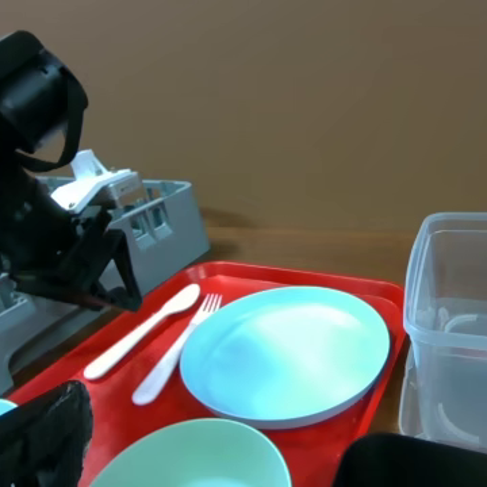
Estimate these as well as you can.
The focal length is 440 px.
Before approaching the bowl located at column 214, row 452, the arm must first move 6 centimetres left and 17 centimetres down.
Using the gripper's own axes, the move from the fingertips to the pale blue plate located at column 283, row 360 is 2 centimetres left, 19 centimetres down and 24 centimetres forward.
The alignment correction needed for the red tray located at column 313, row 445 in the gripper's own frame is 1 centimetre right and 19 centimetres down.
